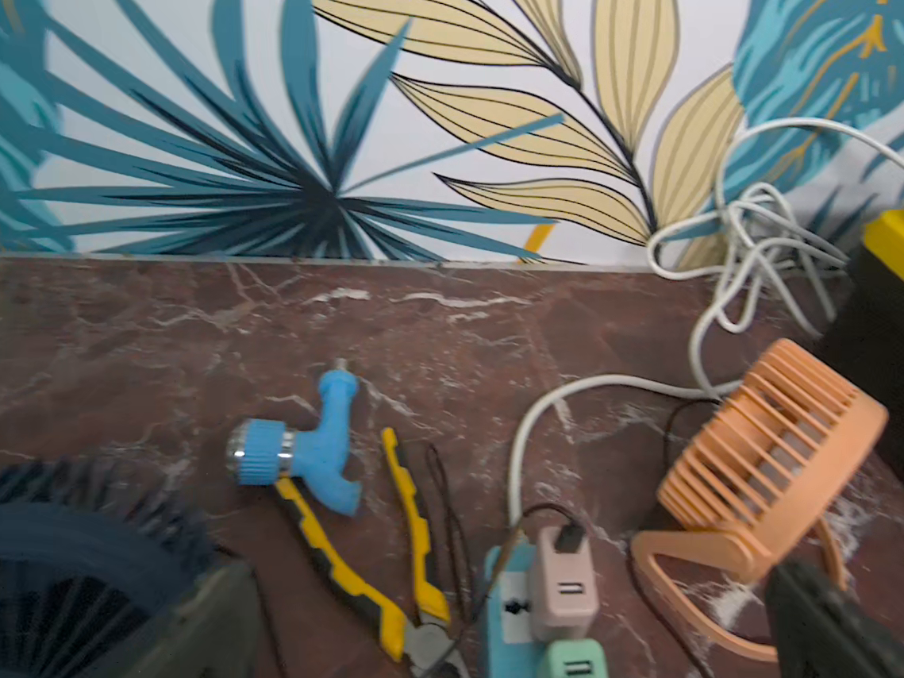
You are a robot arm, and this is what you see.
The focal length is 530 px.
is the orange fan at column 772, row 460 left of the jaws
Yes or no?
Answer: no
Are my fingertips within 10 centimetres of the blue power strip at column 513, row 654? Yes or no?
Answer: no
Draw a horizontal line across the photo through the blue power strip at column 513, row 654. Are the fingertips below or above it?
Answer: The fingertips appear above the blue power strip at column 513, row 654 in the photo.
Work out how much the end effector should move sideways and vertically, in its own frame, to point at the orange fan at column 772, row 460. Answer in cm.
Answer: Move 13.6 centimetres right and 11.4 centimetres down.
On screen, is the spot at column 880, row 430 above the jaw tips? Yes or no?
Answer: Yes.
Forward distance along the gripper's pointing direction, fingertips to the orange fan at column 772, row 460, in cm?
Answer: The orange fan at column 772, row 460 is 14.3 centimetres ahead.
